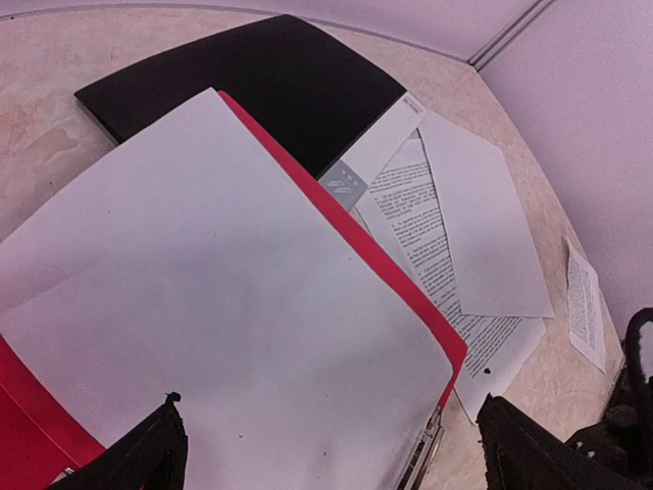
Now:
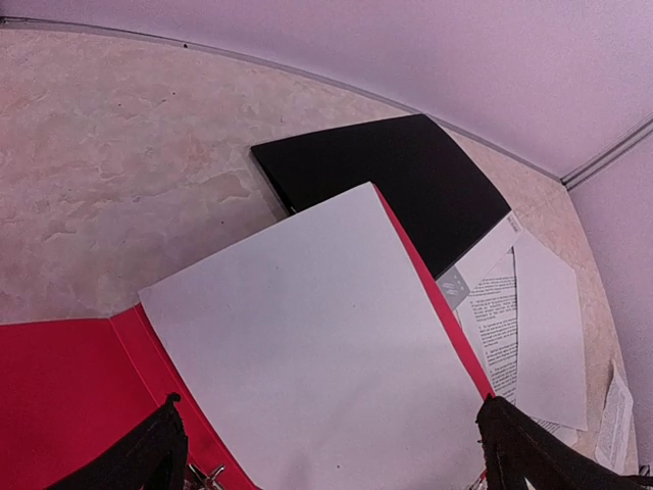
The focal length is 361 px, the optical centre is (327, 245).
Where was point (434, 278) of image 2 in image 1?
[315, 178]
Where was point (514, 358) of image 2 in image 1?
[446, 253]
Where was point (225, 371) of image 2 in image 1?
[72, 352]
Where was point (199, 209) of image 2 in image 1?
[25, 177]
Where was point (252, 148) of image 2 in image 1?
[76, 93]
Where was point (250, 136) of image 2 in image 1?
[76, 82]
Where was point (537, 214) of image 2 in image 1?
[443, 96]
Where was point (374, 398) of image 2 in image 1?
[264, 341]
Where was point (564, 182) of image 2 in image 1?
[472, 63]
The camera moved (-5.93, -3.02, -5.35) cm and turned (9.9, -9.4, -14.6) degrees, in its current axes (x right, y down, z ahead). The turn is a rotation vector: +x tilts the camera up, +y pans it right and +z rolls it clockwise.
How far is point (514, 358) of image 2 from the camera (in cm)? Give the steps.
Same point in image 1: (446, 253)
Lens distortion: too large to triangulate
Depth ~ 37.9 cm
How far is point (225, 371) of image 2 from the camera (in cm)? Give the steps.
Same point in image 1: (72, 352)
Lens distortion: too large to triangulate
Depth ~ 22.1 cm
